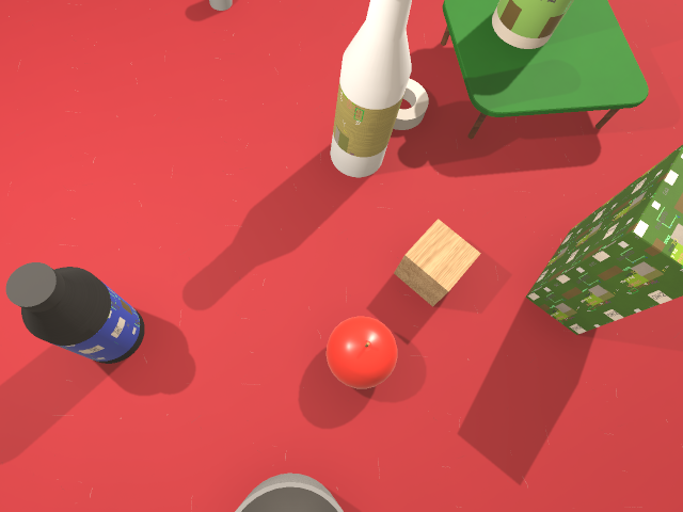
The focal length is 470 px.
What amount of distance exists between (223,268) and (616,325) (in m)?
0.404

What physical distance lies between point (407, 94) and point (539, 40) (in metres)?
0.152

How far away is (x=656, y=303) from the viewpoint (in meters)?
0.370

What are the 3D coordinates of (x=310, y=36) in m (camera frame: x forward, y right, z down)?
(0.587, -0.040, -0.274)

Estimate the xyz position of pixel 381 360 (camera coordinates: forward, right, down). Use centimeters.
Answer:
(39.3, 3.3, 8.7)

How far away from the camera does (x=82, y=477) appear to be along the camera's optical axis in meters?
0.389

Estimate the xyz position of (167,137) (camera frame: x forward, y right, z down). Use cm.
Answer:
(51.5, -19.2, -13.1)

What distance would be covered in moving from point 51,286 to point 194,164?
0.789 feet

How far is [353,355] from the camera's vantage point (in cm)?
39.1

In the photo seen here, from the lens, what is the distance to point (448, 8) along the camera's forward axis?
1.765 feet

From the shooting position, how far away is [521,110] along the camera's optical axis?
0.493m

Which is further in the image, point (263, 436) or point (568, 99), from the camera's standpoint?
point (568, 99)

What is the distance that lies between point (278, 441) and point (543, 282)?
0.293 metres

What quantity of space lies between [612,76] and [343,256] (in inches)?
14.21

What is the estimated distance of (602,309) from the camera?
42.0 centimetres

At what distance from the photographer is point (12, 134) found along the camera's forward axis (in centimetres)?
49.8

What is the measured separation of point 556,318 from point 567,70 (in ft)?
0.893

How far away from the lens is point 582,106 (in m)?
0.503

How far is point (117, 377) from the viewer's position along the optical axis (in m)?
0.420

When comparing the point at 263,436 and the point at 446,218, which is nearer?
the point at 263,436
